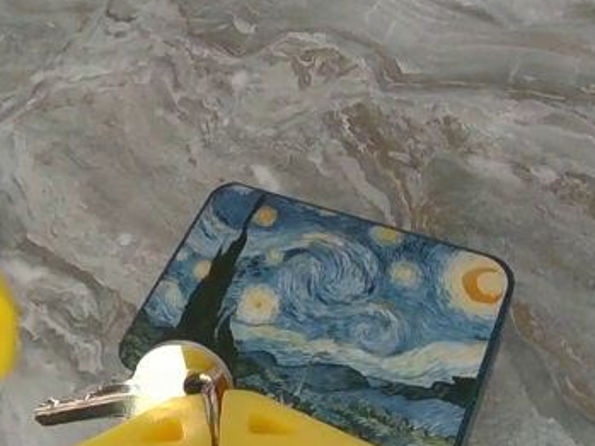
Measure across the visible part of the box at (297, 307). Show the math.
True size: about 17.3 cm
Edges: (168, 264), (488, 372)
Size in the image = sqrt((488 - 168)^2 + (372 - 264)^2) = 338 px
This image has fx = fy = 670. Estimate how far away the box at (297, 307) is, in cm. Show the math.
Depth = focal length * true size / size in the image = 670 * 17.3 / 338 = 34.3 cm
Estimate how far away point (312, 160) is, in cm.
49.4
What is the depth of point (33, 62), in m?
0.666
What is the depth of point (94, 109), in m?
0.596
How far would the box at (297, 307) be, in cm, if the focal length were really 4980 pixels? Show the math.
Depth = focal length * true size / size in the image = 4980 * 17.3 / 338 = 254.9 cm
